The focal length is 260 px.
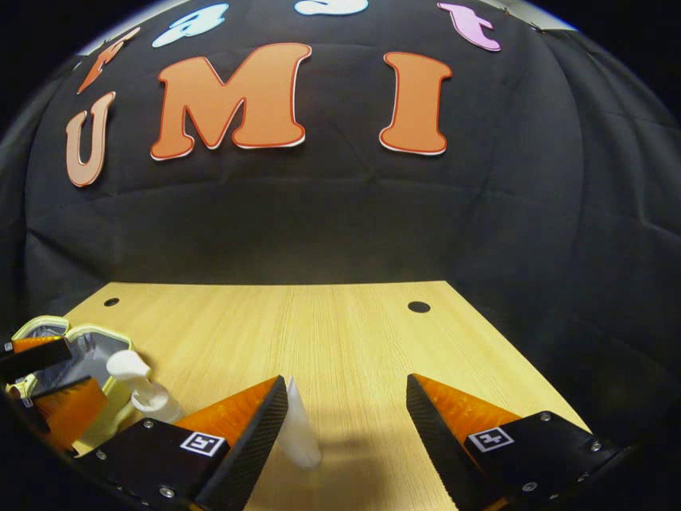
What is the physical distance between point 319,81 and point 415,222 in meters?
0.432

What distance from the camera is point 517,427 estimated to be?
5.7 cm

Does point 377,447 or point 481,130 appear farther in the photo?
point 481,130

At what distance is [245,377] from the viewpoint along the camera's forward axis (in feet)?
1.083

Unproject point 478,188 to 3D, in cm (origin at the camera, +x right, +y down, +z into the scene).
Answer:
(35.6, -20.0, 57.1)

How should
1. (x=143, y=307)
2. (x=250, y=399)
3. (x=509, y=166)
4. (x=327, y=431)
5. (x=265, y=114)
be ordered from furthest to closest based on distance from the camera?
(x=509, y=166), (x=143, y=307), (x=265, y=114), (x=327, y=431), (x=250, y=399)

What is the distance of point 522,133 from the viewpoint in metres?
0.497

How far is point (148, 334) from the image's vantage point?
0.391m

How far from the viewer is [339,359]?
38.6 cm

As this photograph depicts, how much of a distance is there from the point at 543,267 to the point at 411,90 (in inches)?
24.16

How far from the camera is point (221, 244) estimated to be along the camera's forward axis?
0.565 metres

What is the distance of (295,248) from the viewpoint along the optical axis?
0.595 metres

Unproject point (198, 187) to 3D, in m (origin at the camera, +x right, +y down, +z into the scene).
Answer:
(-0.316, -0.177, 0.488)

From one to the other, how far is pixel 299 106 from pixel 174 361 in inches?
23.49

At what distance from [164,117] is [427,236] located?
0.725 metres

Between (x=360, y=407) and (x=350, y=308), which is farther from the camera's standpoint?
(x=350, y=308)

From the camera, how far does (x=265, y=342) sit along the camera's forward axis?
1.377ft

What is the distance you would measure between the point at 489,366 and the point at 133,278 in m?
0.913

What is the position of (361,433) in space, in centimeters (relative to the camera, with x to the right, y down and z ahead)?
(2.6, 24.6, 24.0)

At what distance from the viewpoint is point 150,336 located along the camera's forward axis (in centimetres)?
38.8

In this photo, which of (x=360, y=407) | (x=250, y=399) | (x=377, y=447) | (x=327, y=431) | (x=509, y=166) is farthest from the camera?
(x=509, y=166)

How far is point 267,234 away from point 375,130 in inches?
14.08
